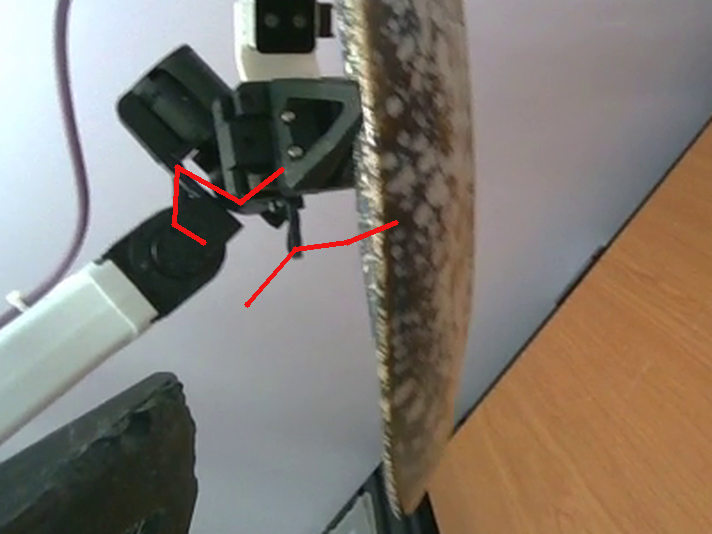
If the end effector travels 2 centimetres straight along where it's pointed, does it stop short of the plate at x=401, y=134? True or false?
true
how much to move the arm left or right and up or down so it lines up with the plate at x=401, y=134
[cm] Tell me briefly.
1.1 centimetres to the left and 2.4 centimetres up, then it's aligned.
